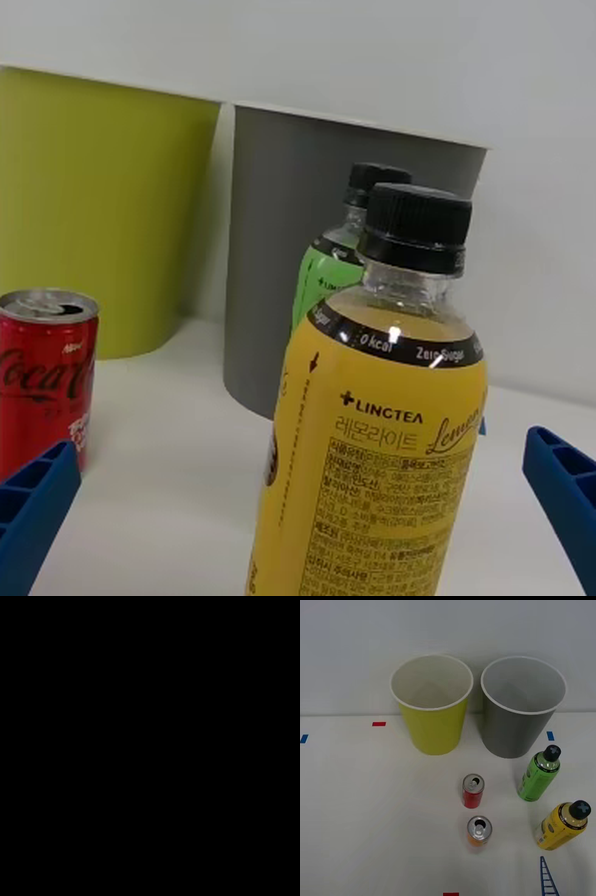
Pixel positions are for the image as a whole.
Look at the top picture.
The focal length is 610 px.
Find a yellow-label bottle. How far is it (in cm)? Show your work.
Position in the image: (369, 506)
Edges: (270, 467), (459, 501)
Apparent size = √((459 - 270)² + (501 - 467)²) = 192 px
Actual size ≈ 5.7 cm
Depth = focal length × actual size / apparent size = 610 × 5.7 / 192 = 18.1 cm
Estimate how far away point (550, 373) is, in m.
0.604
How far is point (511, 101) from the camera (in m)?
0.542
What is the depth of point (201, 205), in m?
0.610
